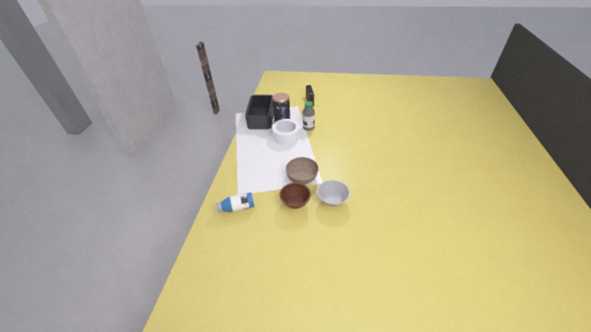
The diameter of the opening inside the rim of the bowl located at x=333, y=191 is 9.0cm.
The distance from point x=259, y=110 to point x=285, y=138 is 26.2cm.
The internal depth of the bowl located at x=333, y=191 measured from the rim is 3.3cm.
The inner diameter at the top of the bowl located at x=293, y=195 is 8.3cm.
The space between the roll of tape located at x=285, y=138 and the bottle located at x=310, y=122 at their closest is 3.0cm.
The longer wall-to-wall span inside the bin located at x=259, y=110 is 15.3cm.
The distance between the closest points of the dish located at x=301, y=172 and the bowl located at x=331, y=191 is 3.6cm.
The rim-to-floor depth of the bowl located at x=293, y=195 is 3.5cm.
